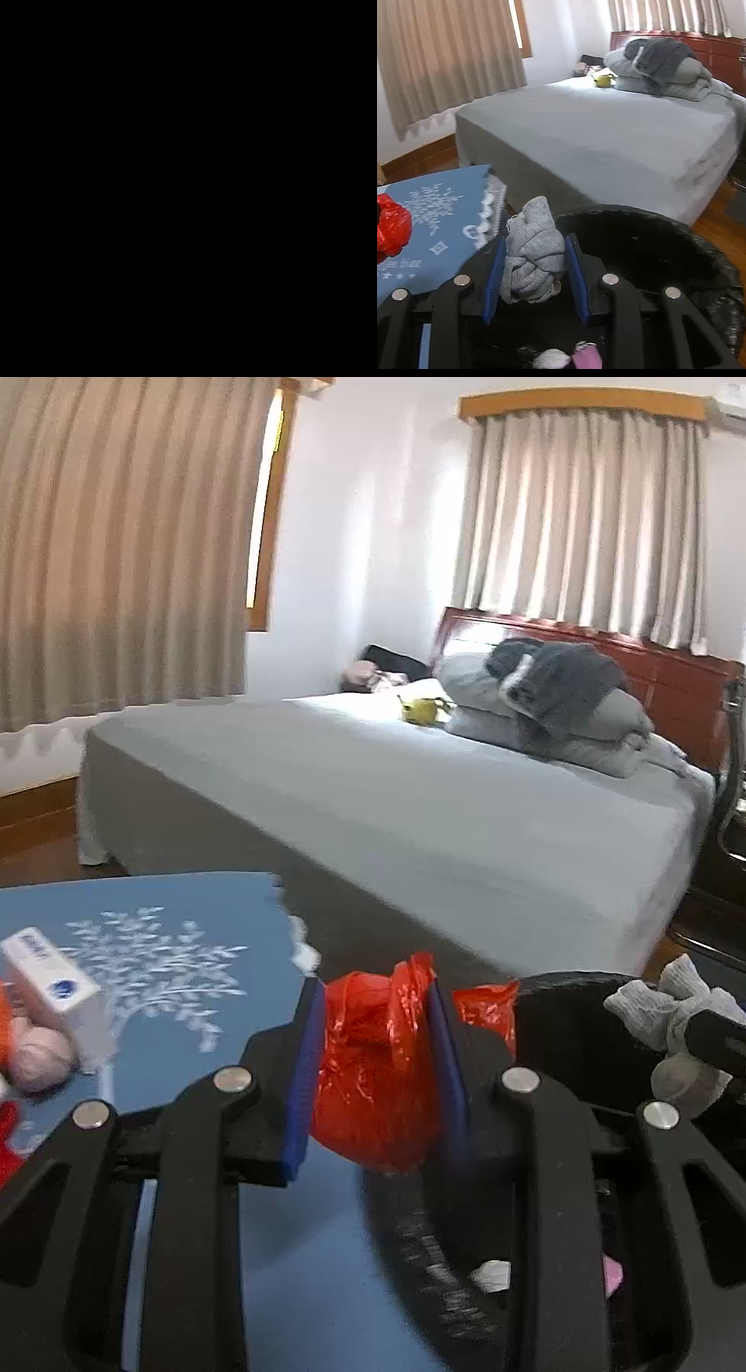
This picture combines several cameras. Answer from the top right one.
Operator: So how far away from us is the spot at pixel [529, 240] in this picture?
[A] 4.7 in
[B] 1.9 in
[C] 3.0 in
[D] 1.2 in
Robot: [A]
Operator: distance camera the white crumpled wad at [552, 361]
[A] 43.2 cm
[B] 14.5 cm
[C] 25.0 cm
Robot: [C]
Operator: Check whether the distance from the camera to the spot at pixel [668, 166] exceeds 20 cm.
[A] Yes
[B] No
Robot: [A]
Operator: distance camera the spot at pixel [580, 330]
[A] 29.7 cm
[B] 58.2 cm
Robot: [A]
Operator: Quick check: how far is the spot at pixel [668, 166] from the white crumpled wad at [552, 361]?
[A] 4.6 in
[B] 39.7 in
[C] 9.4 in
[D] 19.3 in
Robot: [D]
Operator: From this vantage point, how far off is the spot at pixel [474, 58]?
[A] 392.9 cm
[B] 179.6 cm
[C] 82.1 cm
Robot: [B]
